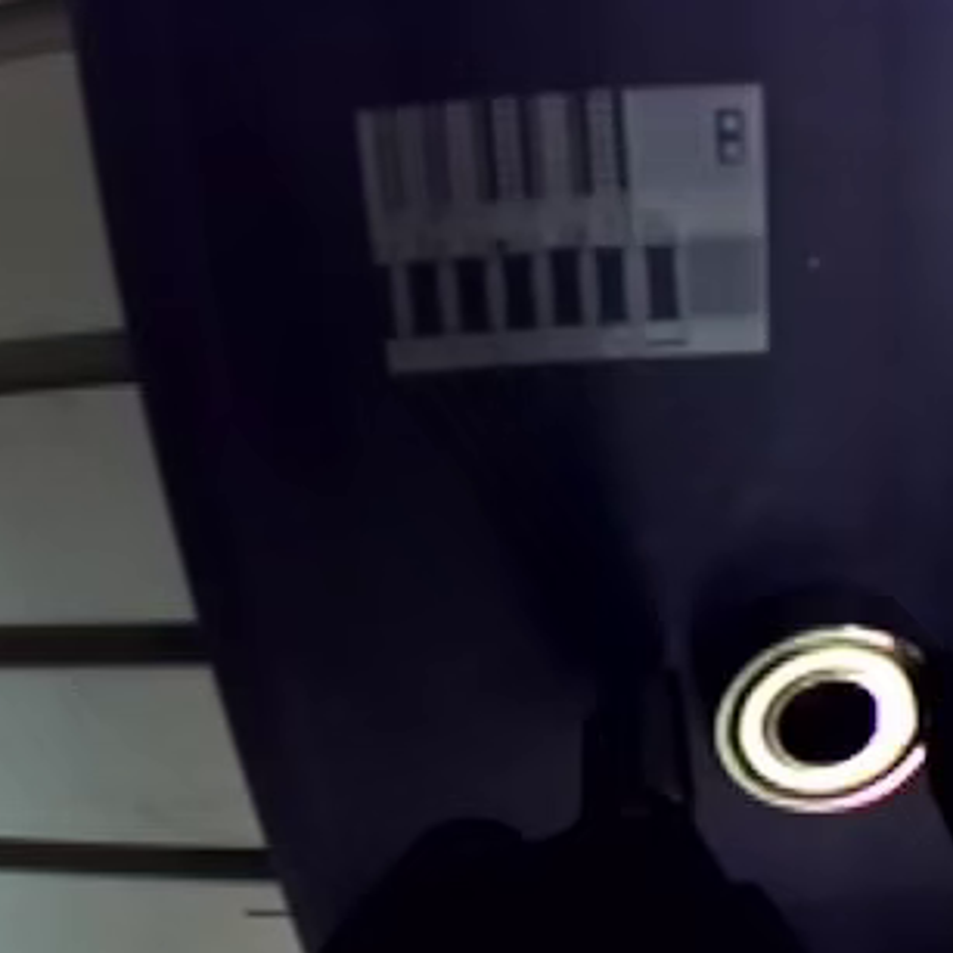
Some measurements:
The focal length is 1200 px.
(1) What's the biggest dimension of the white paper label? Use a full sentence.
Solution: A ruler laid along the white paper label would read about 5.1 cm.
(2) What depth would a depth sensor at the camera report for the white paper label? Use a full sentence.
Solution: Seen from the camera, the white paper label lies at a depth of 14.5 cm.
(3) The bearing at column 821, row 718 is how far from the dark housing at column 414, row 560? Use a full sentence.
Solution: The distance separating the dark housing and the bearing is roughly 6.5 cm.
